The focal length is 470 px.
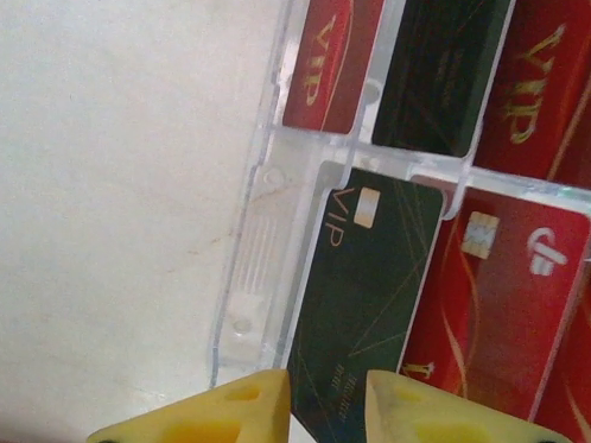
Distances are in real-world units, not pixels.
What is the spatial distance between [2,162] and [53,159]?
18 mm

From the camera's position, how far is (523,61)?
0.388 feet

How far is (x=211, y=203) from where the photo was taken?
0.18 metres

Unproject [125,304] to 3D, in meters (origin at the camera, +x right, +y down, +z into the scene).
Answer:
(-0.067, 0.033, 0.189)

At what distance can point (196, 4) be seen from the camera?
17.1cm

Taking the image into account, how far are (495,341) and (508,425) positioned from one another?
0.150 ft

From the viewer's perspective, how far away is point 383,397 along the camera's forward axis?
7.7cm

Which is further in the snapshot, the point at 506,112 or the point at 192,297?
the point at 192,297

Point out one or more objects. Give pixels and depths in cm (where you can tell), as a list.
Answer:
- black card (361, 320): 13.3 cm
- clear plastic rack (256, 261)

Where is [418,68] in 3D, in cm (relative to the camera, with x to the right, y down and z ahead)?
(3.6, -4.5, 13.6)

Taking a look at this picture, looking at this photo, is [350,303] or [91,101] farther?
[91,101]

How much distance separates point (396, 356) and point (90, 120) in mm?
138

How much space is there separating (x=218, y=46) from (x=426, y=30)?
77 millimetres

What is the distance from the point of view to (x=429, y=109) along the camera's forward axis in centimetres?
12.7

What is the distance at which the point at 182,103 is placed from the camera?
17.7 cm

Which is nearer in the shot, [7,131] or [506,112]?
[506,112]

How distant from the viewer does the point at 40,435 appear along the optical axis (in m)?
0.20

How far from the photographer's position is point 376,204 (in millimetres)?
133
